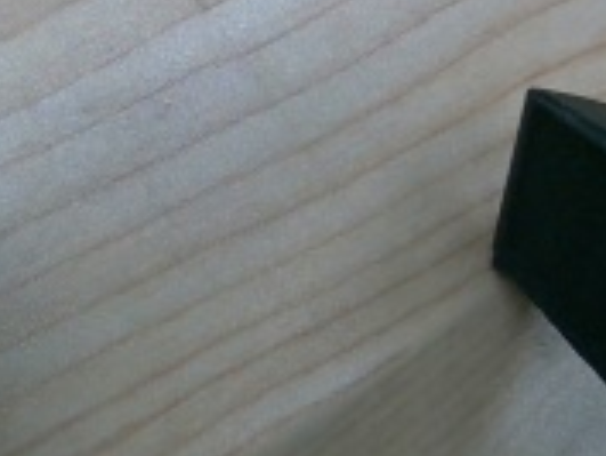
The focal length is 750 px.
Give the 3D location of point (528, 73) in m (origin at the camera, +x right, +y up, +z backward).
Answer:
(0.035, 0.025, -0.128)

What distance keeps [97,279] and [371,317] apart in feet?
0.127

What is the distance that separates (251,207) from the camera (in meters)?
0.110

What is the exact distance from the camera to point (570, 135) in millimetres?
90

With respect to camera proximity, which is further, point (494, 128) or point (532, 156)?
point (494, 128)

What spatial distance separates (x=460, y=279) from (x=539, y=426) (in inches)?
0.85

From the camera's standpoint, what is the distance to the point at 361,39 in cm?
12.3

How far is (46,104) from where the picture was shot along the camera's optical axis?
0.351ft

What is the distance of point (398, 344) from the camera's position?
0.360 ft

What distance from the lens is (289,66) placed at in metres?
0.118

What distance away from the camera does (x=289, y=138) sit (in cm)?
11.5

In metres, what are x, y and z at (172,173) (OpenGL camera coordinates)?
(-0.019, 0.008, -0.109)

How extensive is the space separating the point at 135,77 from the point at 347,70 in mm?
34

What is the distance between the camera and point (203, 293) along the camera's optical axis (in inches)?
4.14

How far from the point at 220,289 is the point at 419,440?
0.107 ft

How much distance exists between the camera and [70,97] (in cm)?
10.8

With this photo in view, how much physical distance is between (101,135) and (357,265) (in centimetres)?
4.2

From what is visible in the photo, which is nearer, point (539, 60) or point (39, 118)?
point (39, 118)

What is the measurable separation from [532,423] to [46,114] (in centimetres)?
8.1

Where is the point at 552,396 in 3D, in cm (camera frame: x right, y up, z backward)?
(3.3, -2.2, -11.3)
